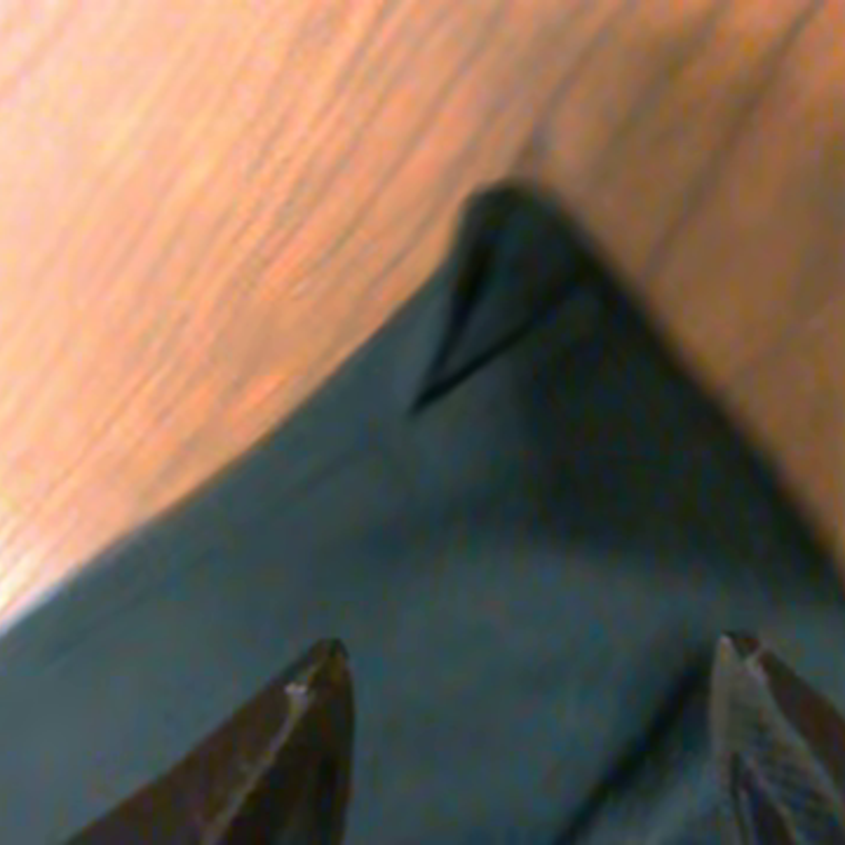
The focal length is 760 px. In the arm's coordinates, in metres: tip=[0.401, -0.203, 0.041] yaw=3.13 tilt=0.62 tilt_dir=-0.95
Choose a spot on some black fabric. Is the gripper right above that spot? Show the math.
Black fabric: pixel (510, 517)
Where the gripper would land: (634, 620)
Offset right in the image ≈ -0.026 m
Offset up in the image ≈ 0.019 m
Image right, in the arm's axes = (cos(yaw), sin(yaw)) = (cos(3.13), sin(3.13)) = (-1.000, 0.012)
Image up, in the arm's axes = (-sin(yaw), cos(yaw)) = (-0.012, -1.000)
Move = offset right · image right + offset up · image up = -0.026 · (-1.000, 0.012) + 0.019 · (-0.012, -1.000) = (0.026, -0.019) m
Goal = tip + move = (0.401, -0.203) + (0.026, -0.019) = (0.427, -0.222) m
Distance to move = √(0.026² + (-0.019)²) = 0.032 m
Lined up (within 0.02 m)? 0.032 ≥ 0.02, so no
